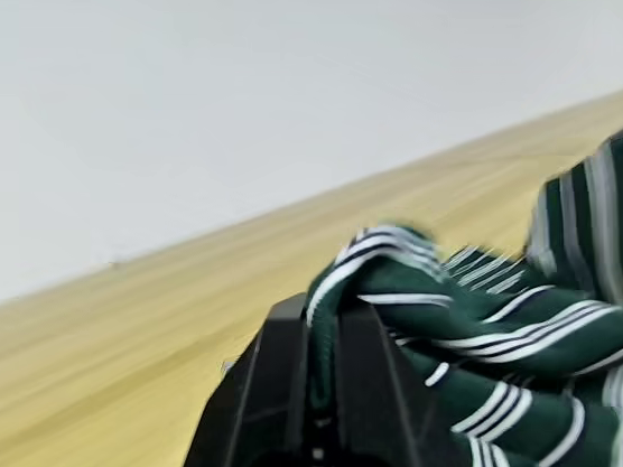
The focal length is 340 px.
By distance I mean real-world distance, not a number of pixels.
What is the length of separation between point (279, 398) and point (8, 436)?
0.35 meters

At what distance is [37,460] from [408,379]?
0.31 meters

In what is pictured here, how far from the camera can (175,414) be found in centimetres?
25.1

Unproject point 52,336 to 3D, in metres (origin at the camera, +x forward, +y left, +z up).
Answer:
(0.432, 0.339, -0.135)

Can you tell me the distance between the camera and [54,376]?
1.108ft

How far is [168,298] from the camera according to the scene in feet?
1.54

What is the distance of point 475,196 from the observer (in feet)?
1.98

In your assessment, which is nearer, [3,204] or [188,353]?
[188,353]

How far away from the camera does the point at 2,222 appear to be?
0.58 metres

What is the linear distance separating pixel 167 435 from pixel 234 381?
0.23m

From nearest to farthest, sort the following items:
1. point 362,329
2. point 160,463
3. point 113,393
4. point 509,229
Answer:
point 362,329
point 160,463
point 113,393
point 509,229

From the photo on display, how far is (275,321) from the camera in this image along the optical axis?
2.88 inches

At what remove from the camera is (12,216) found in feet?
1.93

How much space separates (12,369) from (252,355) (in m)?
0.47

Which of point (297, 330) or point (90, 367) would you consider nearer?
point (297, 330)

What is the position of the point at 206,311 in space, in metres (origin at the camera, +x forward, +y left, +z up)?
(0.406, 0.128, -0.096)

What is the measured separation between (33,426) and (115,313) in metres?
0.20

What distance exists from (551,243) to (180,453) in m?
0.27

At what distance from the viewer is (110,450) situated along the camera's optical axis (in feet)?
0.75

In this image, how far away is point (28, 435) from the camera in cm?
26.2

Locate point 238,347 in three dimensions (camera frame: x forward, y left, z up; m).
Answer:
(0.318, 0.071, -0.111)

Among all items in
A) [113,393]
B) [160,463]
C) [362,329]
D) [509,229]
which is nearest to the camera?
[362,329]
